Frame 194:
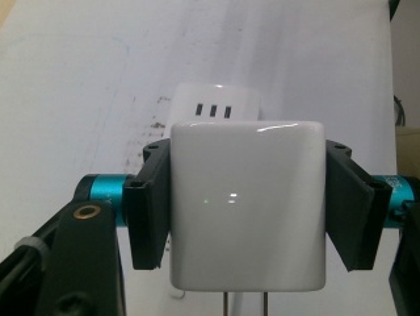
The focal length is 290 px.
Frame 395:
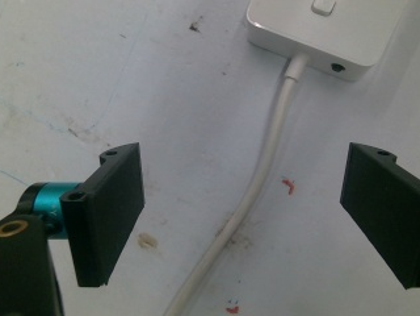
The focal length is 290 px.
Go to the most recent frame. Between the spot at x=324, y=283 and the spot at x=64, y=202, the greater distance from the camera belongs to the spot at x=324, y=283.
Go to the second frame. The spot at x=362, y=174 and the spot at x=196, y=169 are 5 inches apart.
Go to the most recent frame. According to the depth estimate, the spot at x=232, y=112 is 8 inches from the camera.
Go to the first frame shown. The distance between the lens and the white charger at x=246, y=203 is 4 inches.
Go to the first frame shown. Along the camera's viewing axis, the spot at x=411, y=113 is 41 inches out.
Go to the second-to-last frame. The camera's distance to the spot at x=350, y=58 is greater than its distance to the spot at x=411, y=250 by 10 inches.
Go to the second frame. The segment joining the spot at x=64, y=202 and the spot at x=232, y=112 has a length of 6 inches.
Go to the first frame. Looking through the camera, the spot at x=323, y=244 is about 4 inches away.
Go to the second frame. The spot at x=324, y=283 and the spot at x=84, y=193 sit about 7 inches from each other.
